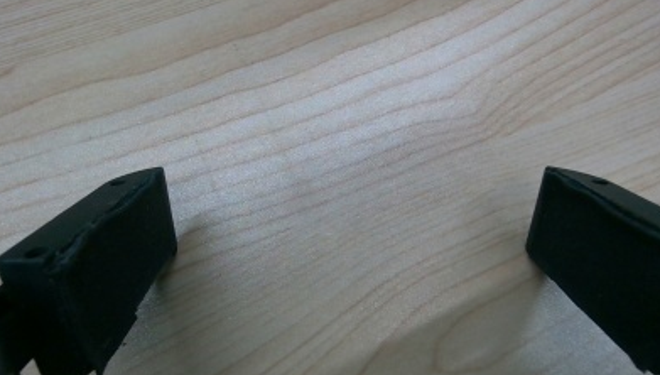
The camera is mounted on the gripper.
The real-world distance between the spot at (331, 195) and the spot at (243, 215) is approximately 2.6 cm.
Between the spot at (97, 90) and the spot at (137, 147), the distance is 2.7 cm.
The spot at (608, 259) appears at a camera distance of 6.8 cm.
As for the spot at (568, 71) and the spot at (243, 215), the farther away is the spot at (568, 71).
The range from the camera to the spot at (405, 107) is 11.9 cm.
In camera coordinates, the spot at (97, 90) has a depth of 11.8 cm.
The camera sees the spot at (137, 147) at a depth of 11.0 cm.
